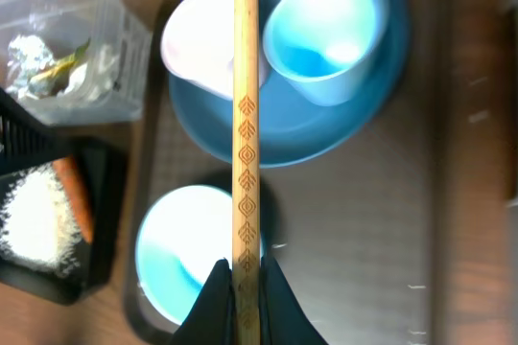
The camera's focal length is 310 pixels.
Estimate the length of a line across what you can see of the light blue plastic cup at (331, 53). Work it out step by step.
Real span ≈ 7.2 cm
Opposite edges: (265, 53), (372, 53)
Apparent span = 372 − 265 = 107 px
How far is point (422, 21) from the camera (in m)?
0.270
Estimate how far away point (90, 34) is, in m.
0.396
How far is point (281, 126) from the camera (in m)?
0.302
